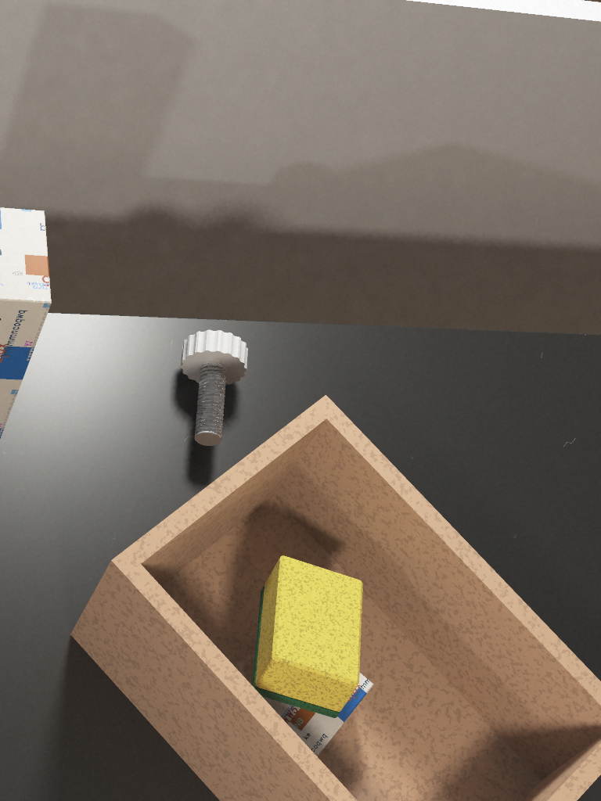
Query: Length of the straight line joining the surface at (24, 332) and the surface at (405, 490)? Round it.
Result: Close to 0.3 m.
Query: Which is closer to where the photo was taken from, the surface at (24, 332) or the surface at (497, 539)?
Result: The surface at (24, 332) is the nearer one.
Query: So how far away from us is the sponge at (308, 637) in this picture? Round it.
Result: Looks like 1.1 m.
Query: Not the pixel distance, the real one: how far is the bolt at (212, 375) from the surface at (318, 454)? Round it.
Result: roughly 0.1 m
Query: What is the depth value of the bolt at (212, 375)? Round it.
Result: Approximately 1.3 m.
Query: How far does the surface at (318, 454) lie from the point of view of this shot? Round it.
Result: Its depth is about 1.2 m.
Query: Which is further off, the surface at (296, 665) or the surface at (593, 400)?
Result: It's the surface at (593, 400).
